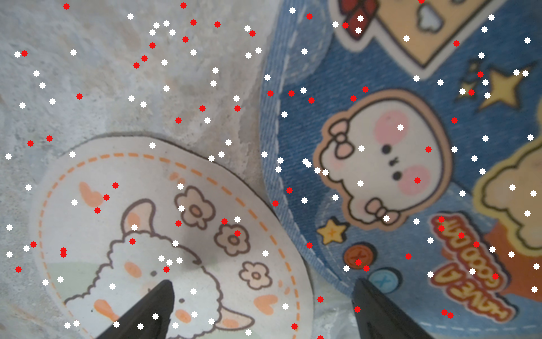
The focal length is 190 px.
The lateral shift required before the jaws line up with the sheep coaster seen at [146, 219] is 6.1 centimetres left.
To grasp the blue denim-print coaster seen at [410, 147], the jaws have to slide right.
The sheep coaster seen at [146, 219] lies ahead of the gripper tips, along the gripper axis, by 1.5 centimetres.
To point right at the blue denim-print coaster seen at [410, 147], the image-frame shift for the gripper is up.
